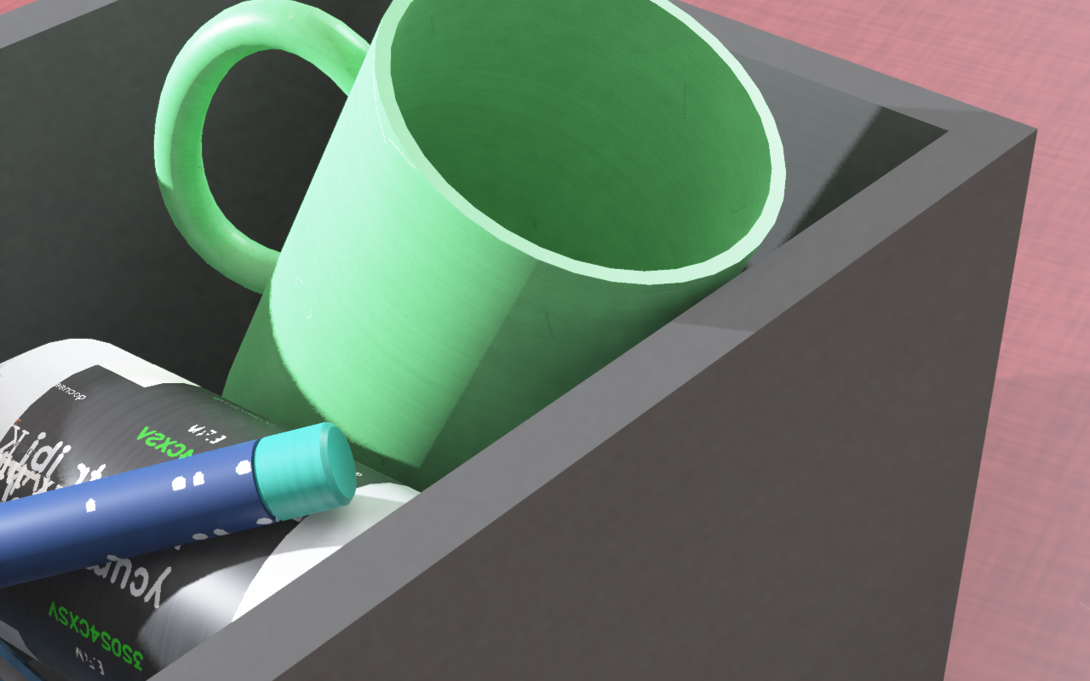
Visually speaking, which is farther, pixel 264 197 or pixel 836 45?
pixel 836 45

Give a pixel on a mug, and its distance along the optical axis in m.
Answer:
(433, 276), 0.395 m

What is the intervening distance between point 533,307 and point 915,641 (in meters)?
0.17

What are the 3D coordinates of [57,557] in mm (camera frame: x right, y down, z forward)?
(-86, 38, 383)

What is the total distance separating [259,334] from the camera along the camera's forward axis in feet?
1.49

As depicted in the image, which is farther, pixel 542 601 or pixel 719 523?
pixel 719 523

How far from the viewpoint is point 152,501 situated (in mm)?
377

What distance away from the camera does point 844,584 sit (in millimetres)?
463

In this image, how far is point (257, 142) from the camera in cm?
54.8

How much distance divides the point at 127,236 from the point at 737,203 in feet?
0.55

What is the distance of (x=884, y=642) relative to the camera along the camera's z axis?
49.5 centimetres

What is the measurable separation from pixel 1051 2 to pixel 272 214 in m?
0.46

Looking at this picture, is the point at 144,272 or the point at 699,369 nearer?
the point at 699,369

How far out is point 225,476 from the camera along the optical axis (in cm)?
37.5

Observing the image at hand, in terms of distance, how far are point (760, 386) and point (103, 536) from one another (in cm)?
12.0

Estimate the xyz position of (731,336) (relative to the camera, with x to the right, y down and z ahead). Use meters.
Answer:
(0.033, -0.001, 0.384)

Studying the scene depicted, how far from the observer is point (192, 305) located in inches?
21.73

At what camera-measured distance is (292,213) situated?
570mm
